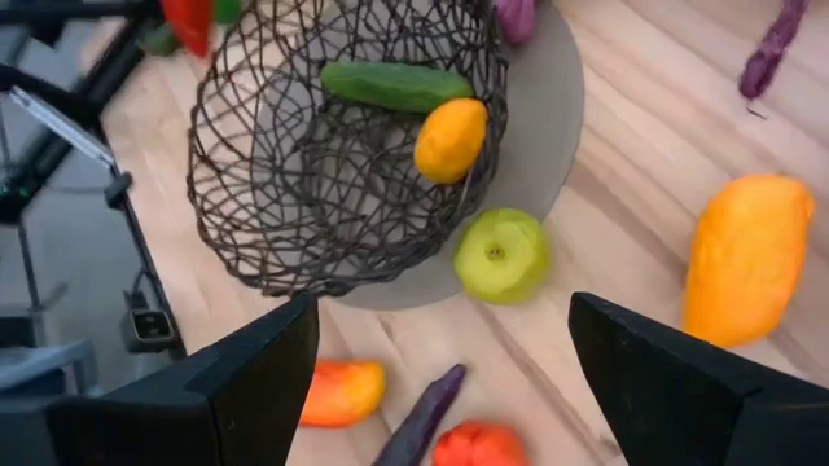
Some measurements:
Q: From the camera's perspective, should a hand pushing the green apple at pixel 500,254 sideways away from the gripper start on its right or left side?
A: left
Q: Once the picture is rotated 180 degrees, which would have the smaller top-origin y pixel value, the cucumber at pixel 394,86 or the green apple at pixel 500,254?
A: the green apple
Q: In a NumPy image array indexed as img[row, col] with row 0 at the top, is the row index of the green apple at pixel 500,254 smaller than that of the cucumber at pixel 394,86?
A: no
